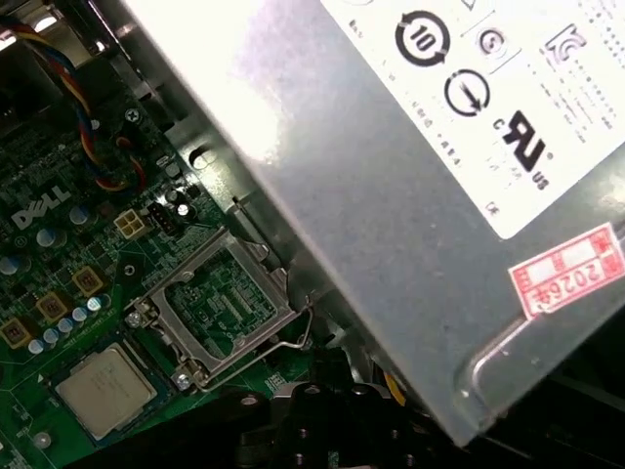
Operator: How broad is the cpu at (103, 392)?
Robot: 3.3 cm
Operator: Tell me the distance from the camera to the grey power supply box at (410, 176).
Robot: 4.5 cm
Operator: How far back from the lens is the cpu at (103, 392)?
Robot: 16.9 cm
